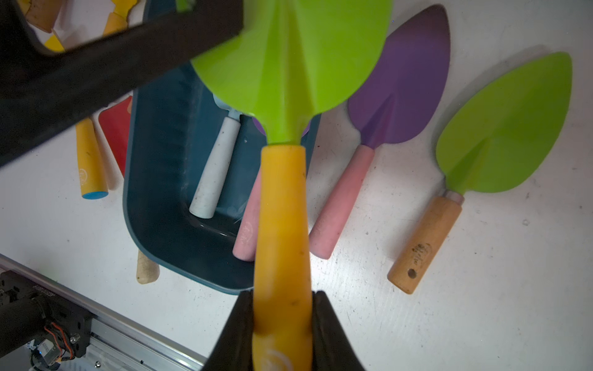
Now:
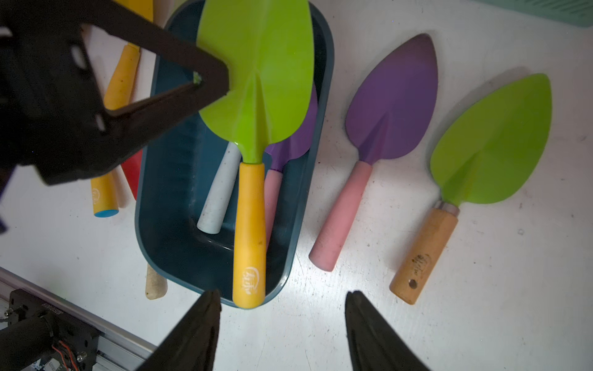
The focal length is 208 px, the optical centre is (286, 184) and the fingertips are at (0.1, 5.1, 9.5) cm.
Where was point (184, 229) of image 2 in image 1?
[176, 213]
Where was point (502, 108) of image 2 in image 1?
[518, 90]
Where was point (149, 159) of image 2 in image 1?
[136, 138]
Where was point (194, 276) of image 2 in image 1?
[187, 262]
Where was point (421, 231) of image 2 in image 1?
[422, 220]
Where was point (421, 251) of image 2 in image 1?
[422, 240]
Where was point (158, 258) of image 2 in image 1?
[148, 243]
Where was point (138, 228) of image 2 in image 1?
[127, 211]
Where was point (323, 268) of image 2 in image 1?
[320, 255]
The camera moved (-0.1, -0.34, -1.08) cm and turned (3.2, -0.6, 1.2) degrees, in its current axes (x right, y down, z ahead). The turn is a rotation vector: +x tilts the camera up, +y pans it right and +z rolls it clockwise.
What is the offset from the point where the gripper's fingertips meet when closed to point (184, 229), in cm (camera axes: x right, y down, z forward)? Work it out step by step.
Same point in image 1: (176, 213)
Lens distortion: small
Corrected for the turn = (176, 213) rotated by (-3.2, 0.6, -1.2) degrees = (178, 227)
Shift in x = 178 - 184 = -6 px, too small to triangulate
Estimated depth: about 25.5 cm
Right of the camera: about -12.5 cm
Down from the camera: about 5.1 cm
From the fingertips = (right, down, depth) - fingertips = (-12.5, 5.1, 25.5) - (0.1, 5.1, 9.5) = (-12.6, 0.0, 16.0) cm
Between the fingers? no
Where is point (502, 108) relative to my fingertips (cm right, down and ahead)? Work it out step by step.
Same point in image 1: (518, 90)
Lens distortion: small
Corrected for the turn = (518, 90) rotated by (-3.2, 0.6, -1.2) degrees = (515, 98)
Shift in x = 515 - 502 = 13 px
Pixels from centre = 515 - 286 = 229 px
Depth = (focal length * move right - pixels from centre * move ahead) / shift = (208 * (-0.1) - 229 * (-1.08)) / 13 = (-20.8 - (-247.32)) / 13 = 226.52 / 13 = 17.4 cm
Right of the camera: about 18.2 cm
Down from the camera: about -6.0 cm
From the fingertips = (right, down, depth) - fingertips = (18.2, -6.0, 17.4) - (0.1, 5.1, 9.5) = (18.1, -11.1, 7.9) cm
Between the fingers? no
